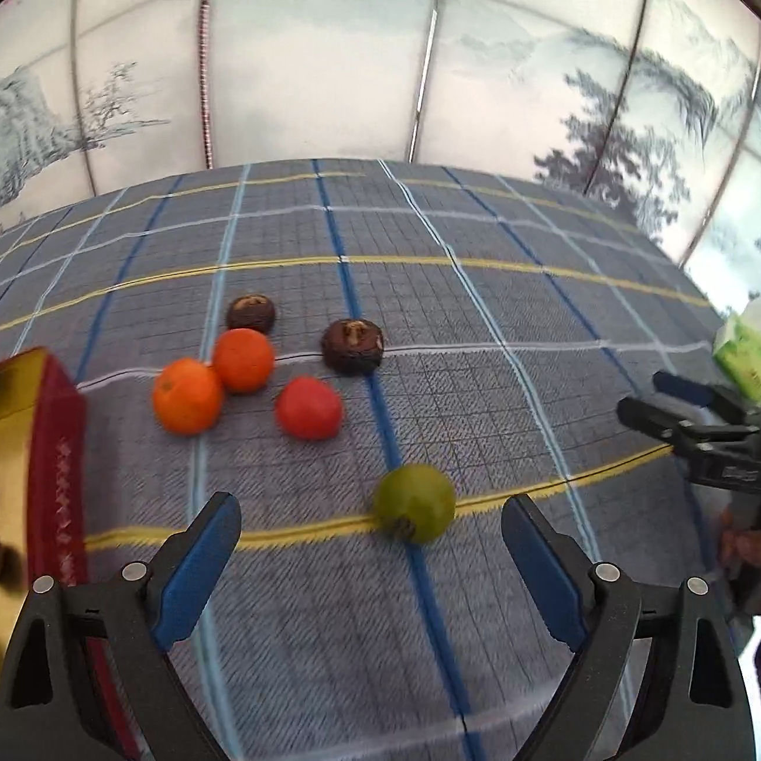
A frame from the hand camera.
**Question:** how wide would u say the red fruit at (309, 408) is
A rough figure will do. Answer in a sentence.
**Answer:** The red fruit at (309, 408) has a width of 35 mm.

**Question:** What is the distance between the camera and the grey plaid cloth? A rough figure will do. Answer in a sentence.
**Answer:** Relative to the camera, the grey plaid cloth sits at a depth of 244 mm.

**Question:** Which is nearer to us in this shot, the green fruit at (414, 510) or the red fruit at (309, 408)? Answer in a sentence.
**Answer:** When the green fruit at (414, 510) and the red fruit at (309, 408) are compared by distance to the camera, the closer is the green fruit.

